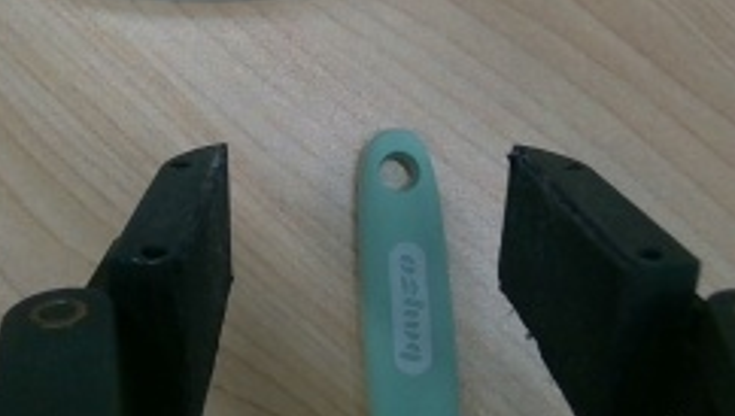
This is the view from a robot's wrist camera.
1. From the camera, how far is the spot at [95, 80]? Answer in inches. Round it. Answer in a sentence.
The estimated depth of the spot at [95, 80] from the camera is 5 inches.
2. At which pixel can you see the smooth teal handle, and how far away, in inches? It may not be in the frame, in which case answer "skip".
[408, 323], 5 inches
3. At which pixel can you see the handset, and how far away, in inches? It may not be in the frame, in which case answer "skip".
skip
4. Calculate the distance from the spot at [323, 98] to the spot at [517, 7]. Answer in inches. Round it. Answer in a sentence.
The spot at [323, 98] and the spot at [517, 7] sit about 2 inches from each other.
